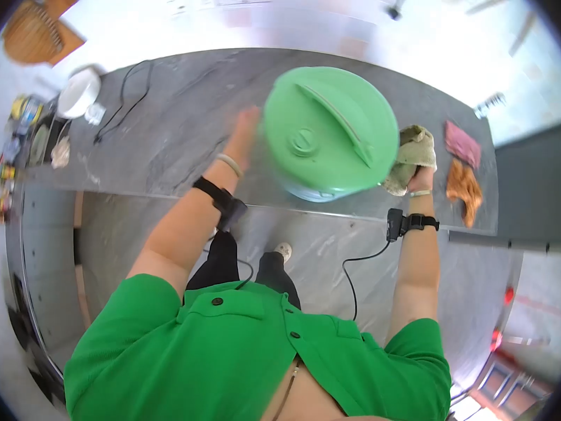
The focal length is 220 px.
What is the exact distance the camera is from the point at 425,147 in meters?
0.372

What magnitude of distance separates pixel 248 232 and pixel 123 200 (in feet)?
3.740

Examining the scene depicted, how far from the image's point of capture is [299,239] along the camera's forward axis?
1453mm

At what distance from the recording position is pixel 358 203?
627 mm

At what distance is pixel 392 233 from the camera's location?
409 mm

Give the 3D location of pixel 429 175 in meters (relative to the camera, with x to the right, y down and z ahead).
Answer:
(0.330, -0.079, 0.391)

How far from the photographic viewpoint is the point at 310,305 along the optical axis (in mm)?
1426

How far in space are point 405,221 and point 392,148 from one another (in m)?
0.158

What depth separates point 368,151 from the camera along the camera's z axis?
13.98 inches

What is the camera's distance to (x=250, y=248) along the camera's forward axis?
1.465m

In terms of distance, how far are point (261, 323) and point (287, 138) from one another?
291mm

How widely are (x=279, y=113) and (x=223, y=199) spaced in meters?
0.183

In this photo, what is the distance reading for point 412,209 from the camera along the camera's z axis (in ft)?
1.347

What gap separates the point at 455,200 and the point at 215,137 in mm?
916

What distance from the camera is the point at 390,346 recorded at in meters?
0.237

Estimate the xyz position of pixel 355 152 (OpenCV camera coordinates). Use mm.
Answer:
(136, -104, 364)

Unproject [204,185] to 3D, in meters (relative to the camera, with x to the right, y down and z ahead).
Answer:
(-0.126, -0.041, 0.341)
